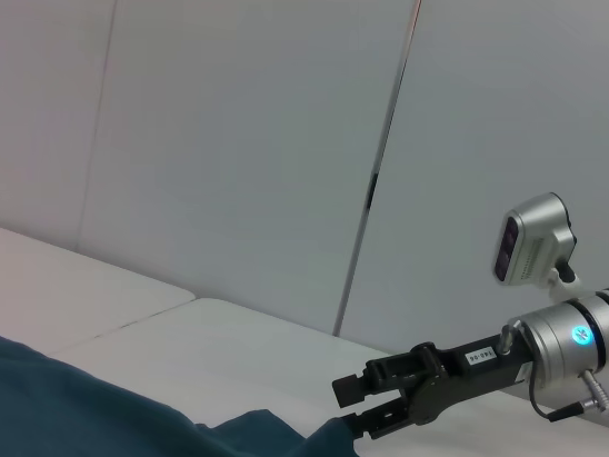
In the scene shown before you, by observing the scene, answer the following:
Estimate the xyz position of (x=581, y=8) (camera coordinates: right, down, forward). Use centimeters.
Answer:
(27.6, -22.0, 68.7)

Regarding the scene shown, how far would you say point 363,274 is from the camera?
80.5 cm

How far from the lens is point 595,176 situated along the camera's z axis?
27.69 inches

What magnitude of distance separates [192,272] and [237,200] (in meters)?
0.117

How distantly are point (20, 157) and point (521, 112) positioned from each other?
26.17 inches

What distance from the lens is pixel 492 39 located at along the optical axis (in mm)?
720

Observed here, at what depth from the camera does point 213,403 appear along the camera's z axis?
1.877 ft

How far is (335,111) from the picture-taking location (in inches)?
31.13

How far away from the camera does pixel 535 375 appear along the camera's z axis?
19.57 inches

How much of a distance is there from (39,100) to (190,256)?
30.1cm

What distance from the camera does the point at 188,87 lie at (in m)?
0.853

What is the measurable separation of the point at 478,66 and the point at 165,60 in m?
0.385

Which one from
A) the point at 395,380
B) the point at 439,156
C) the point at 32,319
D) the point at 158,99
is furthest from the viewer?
the point at 158,99

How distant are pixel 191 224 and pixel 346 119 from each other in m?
0.245

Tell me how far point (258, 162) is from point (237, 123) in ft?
0.180

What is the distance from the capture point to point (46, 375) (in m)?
0.537

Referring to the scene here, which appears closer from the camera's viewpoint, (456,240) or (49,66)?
(456,240)

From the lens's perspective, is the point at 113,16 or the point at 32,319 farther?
the point at 113,16

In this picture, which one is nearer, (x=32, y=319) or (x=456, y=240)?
(x=32, y=319)

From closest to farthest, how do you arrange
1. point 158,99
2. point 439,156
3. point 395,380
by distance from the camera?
point 395,380
point 439,156
point 158,99

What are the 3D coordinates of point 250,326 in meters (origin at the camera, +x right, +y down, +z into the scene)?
(-0.063, 0.115, 0.789)

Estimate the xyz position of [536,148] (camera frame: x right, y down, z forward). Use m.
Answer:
(0.243, -0.084, 0.719)

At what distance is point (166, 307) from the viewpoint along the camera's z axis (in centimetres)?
78.8
